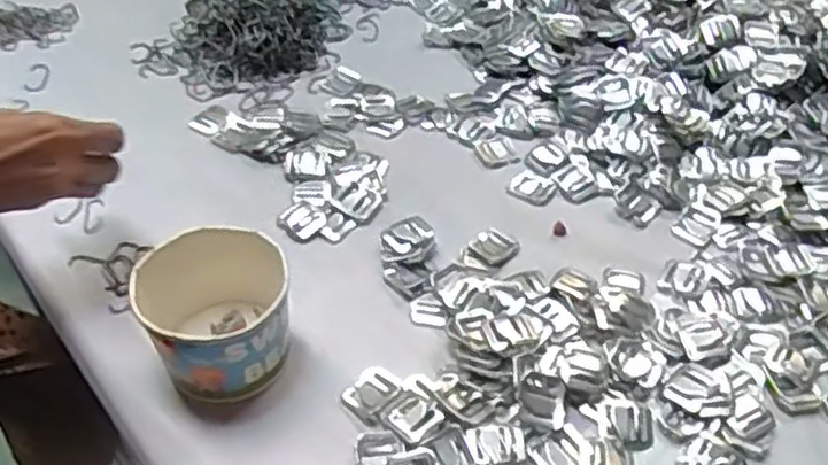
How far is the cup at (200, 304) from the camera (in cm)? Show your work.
Endpoints: (210, 226), (210, 404)
True span: about 11.4 cm
Apparent span = 404 - 226 = 178 px
Focal length: about 790 px
Depth = focal length * true span / apparent span = 790 * 11.4 / 178 = 50.6 cm
